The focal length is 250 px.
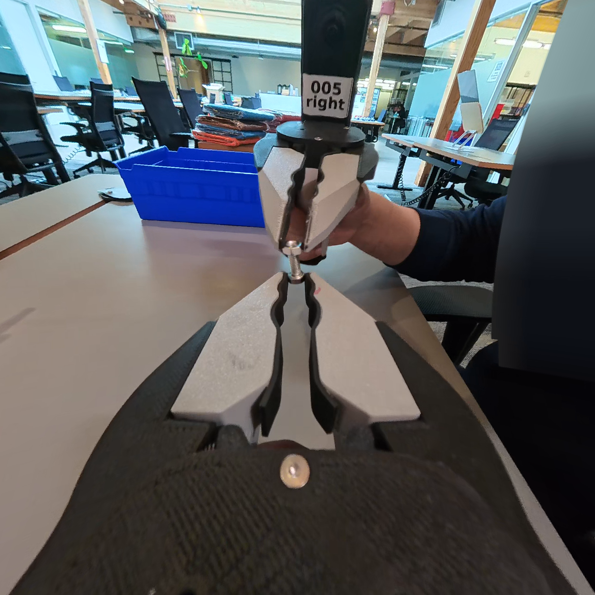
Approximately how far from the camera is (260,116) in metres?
1.51

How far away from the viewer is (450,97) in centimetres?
338.8

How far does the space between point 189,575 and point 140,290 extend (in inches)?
13.45

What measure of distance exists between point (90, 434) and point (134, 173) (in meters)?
0.42

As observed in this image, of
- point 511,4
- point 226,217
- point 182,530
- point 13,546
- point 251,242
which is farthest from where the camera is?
point 511,4

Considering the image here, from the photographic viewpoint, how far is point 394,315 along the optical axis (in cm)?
31.6

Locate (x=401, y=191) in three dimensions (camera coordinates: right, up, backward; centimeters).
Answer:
(159.7, 163.5, -383.5)

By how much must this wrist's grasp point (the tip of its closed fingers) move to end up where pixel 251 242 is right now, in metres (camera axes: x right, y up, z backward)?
(-0.082, 0.085, -0.299)

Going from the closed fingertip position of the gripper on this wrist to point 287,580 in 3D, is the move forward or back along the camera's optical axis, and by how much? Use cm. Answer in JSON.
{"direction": "back", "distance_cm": 11.5}

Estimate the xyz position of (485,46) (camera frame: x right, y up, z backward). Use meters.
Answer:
(3.119, 4.150, -4.135)

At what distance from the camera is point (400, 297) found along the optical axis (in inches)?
13.80

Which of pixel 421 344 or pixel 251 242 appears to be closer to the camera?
pixel 421 344

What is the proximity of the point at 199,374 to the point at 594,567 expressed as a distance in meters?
0.32

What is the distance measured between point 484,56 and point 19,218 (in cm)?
649.4

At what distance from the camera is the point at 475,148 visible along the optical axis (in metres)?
2.43

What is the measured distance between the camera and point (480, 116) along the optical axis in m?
2.01

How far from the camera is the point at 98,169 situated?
3446 millimetres

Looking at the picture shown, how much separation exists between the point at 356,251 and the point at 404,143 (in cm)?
300.6

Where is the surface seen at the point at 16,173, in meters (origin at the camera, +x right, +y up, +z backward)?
(-2.343, 1.037, -2.080)

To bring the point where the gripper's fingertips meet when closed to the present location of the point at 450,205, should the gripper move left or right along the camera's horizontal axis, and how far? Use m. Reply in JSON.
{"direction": "right", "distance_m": 2.061}

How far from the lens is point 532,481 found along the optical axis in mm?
225

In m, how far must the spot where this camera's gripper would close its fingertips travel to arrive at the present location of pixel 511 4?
6.42

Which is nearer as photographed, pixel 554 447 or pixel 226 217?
pixel 554 447

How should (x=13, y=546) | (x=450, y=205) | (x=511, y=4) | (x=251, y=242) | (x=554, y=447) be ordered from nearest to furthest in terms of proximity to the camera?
1. (x=13, y=546)
2. (x=554, y=447)
3. (x=251, y=242)
4. (x=450, y=205)
5. (x=511, y=4)

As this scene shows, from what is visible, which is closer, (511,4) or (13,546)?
(13,546)

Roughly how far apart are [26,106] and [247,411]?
3.38 metres

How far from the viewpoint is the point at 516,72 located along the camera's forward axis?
4143mm
